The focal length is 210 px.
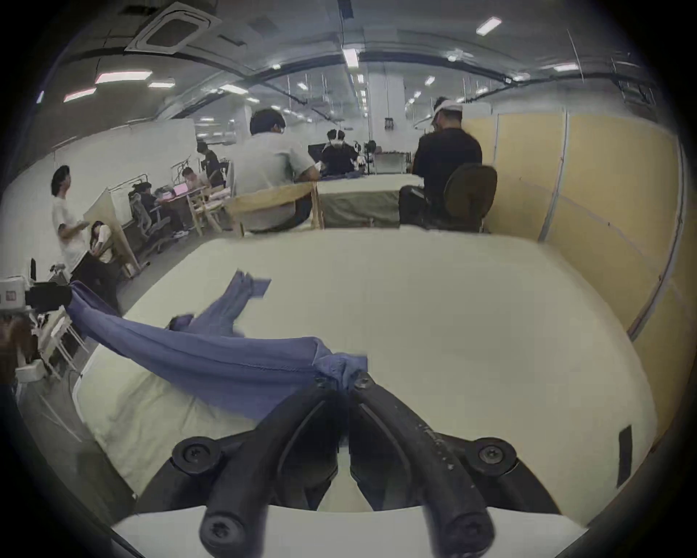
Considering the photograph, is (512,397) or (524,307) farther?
(524,307)

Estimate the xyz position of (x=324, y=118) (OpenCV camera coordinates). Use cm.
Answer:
(-84.6, -555.4, 567.8)

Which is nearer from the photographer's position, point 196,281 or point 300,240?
point 196,281

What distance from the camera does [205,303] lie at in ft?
1.877

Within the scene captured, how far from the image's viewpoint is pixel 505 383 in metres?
0.296

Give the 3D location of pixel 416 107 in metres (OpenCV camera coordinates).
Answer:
(1.997, -5.077, 4.465)

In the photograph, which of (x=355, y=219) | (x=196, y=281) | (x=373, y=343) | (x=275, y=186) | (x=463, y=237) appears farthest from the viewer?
(x=355, y=219)

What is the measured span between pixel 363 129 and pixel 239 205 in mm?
6409

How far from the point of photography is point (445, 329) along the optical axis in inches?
17.08

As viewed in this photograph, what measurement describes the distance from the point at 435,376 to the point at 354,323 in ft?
0.715

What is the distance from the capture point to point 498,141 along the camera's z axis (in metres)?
1.406

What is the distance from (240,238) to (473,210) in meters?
1.426

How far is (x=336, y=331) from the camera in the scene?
0.461 metres

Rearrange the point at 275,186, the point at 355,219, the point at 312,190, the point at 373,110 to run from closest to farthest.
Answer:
1. the point at 275,186
2. the point at 312,190
3. the point at 355,219
4. the point at 373,110

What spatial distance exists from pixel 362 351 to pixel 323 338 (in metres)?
0.093

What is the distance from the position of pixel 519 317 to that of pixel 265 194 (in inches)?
44.92

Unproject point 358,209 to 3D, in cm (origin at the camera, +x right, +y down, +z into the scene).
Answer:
(8.4, -63.7, 179.2)

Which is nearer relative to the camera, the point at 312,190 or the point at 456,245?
the point at 456,245

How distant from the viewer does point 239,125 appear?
17.353 ft

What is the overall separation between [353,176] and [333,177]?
0.907 ft

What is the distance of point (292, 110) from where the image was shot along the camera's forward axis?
5535mm

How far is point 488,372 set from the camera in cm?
32.4

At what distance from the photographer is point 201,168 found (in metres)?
3.626
